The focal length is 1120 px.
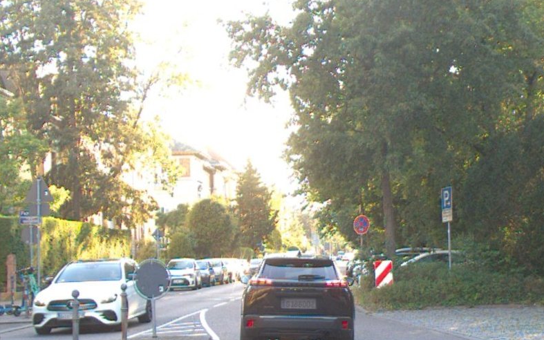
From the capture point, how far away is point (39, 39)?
2461 inches

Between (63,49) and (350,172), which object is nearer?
(350,172)

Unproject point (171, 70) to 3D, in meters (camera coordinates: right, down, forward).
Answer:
(-6.14, -5.80, 70.40)

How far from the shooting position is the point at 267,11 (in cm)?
3474

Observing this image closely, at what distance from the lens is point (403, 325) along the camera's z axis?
83.3 feet

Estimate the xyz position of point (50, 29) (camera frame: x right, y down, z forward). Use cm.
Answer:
(-1168, -708, 6175)

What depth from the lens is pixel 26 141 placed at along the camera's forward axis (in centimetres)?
5664

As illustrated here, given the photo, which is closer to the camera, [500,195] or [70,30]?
[500,195]

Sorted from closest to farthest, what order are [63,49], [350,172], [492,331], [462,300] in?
1. [492,331]
2. [462,300]
3. [350,172]
4. [63,49]

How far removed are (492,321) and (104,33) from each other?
4214 cm

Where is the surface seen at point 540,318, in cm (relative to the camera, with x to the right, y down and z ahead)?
(626, 328, 2541)

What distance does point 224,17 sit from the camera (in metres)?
34.9

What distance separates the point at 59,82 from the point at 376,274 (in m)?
34.5

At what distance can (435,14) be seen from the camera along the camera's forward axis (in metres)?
30.6

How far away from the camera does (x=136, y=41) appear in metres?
69.1

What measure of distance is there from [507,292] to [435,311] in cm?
288

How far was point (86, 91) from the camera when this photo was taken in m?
61.6

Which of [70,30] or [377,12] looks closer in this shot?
[377,12]

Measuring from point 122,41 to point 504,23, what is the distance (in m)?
35.2

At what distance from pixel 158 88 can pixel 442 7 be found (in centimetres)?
4382

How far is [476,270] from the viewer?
3211 centimetres

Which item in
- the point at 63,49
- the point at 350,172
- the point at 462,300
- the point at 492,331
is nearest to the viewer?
the point at 492,331

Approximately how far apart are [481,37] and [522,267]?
8547 mm
